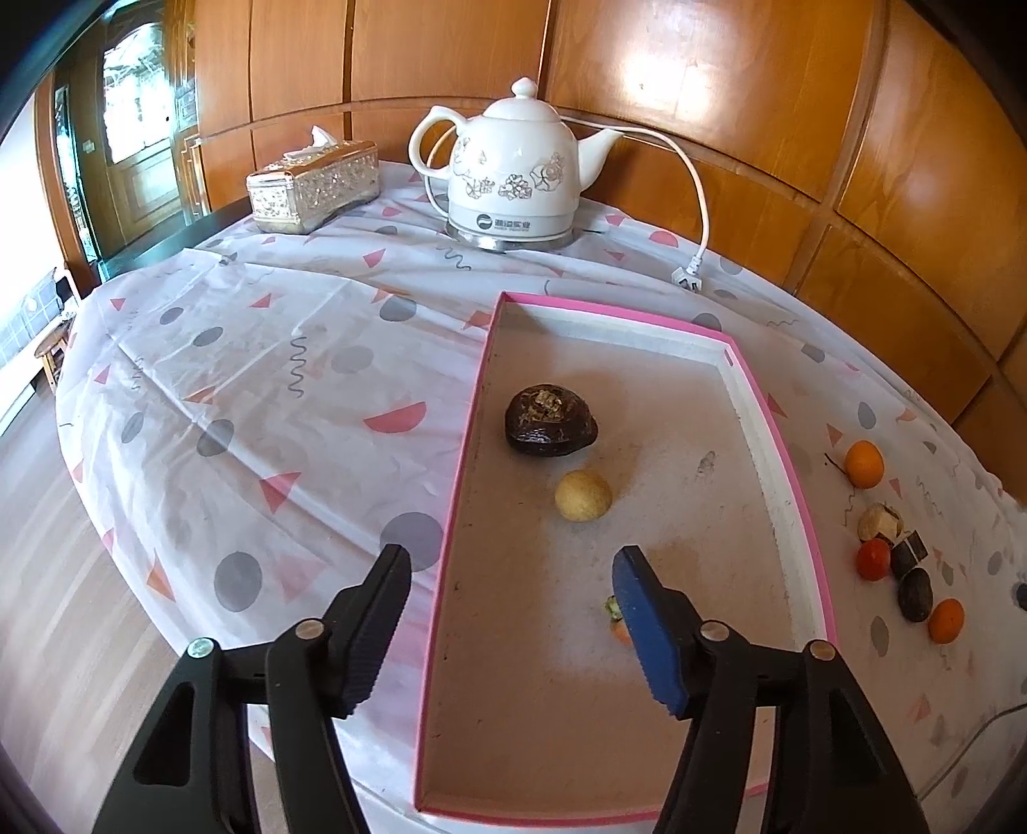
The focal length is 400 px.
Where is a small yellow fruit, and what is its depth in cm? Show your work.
Pixel: (583, 493)
Endpoints: (554, 495), (612, 495)
Size in pixels = 612 − 554 = 58 px
Actual size ≈ 2.8 cm
Depth = focal length × actual size ÷ size in pixels = 400 × 2.8 ÷ 58 = 19.3 cm
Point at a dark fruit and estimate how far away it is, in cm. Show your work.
Pixel: (547, 421)
Endpoints: (504, 420), (594, 420)
Size in pixels = 594 − 504 = 90 px
Actual size ≈ 4.7 cm
Depth = focal length × actual size ÷ size in pixels = 400 × 4.7 ÷ 90 = 20.9 cm
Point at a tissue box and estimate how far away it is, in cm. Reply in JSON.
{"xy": [312, 183], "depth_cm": 36.8}
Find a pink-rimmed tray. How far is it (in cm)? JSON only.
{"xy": [543, 725], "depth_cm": 13.0}
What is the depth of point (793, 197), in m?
0.31
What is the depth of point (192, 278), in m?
0.33
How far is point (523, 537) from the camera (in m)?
0.18
